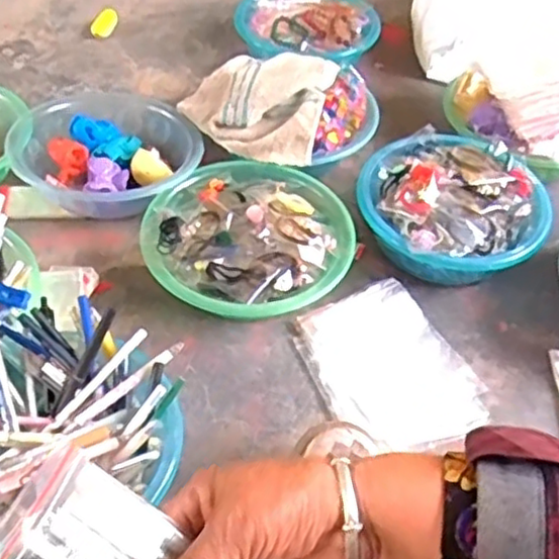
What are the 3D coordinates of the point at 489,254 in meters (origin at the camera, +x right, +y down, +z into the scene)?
(0.240, -0.029, 0.820)

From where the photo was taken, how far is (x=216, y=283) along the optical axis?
2.527 feet

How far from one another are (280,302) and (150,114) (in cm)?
38.6

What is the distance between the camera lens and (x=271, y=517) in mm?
327

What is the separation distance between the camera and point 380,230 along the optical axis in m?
0.826

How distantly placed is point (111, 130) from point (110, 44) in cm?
33.4

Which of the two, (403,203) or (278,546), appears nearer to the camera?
(278,546)

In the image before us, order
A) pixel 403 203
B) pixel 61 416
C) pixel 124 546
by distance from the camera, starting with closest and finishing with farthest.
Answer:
pixel 124 546 < pixel 61 416 < pixel 403 203

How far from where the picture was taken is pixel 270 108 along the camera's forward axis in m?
0.915

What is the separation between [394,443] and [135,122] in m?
0.569

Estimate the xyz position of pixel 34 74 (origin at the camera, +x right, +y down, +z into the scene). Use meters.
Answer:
(-0.400, -0.336, 1.149)

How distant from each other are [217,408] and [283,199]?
0.879 feet

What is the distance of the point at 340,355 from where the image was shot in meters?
0.770

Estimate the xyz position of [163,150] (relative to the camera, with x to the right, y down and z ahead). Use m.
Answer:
(-0.159, -0.176, 0.964)

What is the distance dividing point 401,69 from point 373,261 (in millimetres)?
461

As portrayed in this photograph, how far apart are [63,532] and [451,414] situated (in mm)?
517

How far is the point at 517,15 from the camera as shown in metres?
1.147

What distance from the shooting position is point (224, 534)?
0.326 meters

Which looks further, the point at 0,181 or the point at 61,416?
the point at 0,181

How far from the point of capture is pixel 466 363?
0.794m

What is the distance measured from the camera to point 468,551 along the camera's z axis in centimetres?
32.5

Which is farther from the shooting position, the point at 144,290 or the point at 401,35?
the point at 401,35

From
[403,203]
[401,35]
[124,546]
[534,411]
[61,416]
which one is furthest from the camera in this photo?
[401,35]
